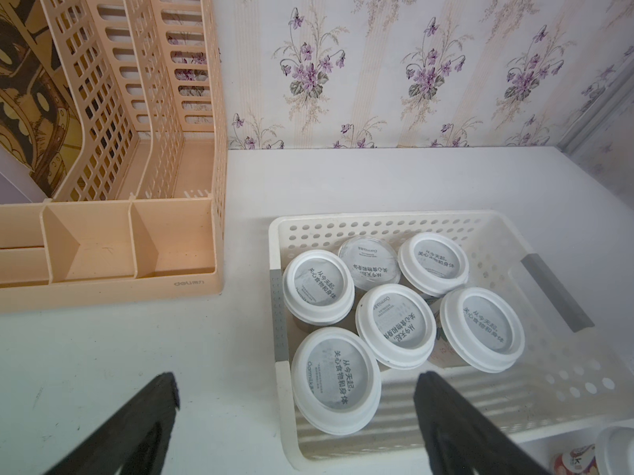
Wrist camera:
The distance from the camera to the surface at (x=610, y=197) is 0.561 m.
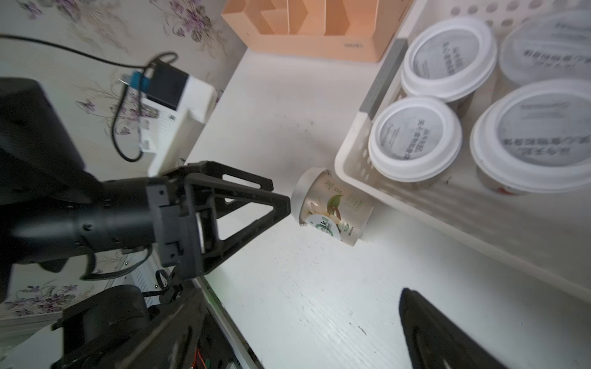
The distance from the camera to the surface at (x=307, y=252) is 0.279 m.
